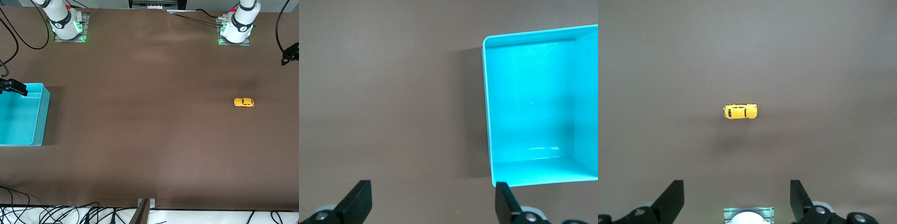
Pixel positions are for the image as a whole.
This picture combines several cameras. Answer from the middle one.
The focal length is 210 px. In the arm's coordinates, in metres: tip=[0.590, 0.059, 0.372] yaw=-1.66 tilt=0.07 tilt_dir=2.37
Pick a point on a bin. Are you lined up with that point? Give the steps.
Bin: at (487, 114)
Spot straight below the gripper: (449, 107)
Offset right in the picture ≈ 0.080 m
Offset up in the picture ≈ 0.001 m
Picture right, in the arm's axes = (cos(yaw), sin(yaw)) = (cos(-1.66), sin(-1.66)) = (-0.089, -0.996)
Picture up, in the arm's axes = (-sin(yaw), cos(yaw)) = (0.996, -0.089)
Move = offset right × picture right + offset up × picture up = 0.080 × (-0.089, -0.996) + 0.001 × (0.996, -0.089) = (-0.006, -0.080) m
Goal = tip + move = (0.590, 0.059) + (-0.006, -0.080) = (0.584, -0.021) m
Length of the move = √((-0.006)² + (-0.080)²) = 0.080 m
Lined up (within 0.02 m)? 0.080 ≥ 0.02, so no
